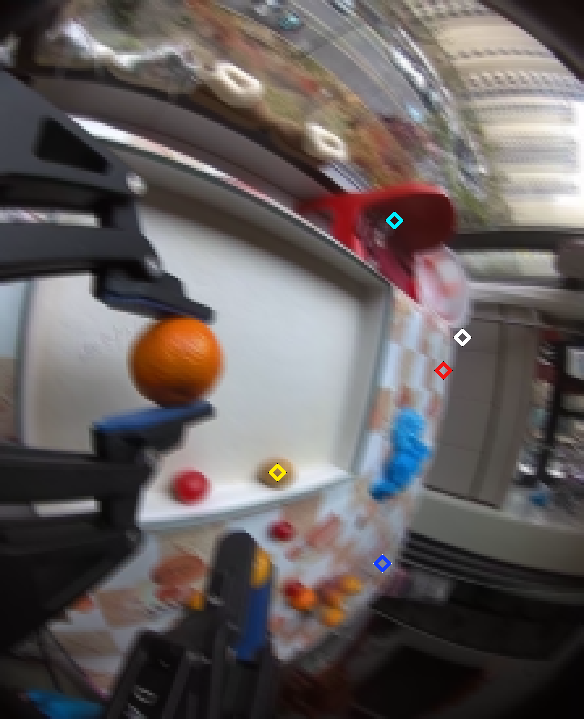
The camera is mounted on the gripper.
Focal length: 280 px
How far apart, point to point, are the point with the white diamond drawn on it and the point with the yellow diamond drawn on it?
around 159.4 centimeters
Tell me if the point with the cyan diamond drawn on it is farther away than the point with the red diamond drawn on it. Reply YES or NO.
YES
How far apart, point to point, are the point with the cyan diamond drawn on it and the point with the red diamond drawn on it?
around 52.4 centimeters
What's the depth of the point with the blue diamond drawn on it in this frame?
around 51.9 centimeters
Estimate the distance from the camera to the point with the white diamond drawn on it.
around 135.6 centimeters
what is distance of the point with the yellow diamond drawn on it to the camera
around 21.5 centimeters
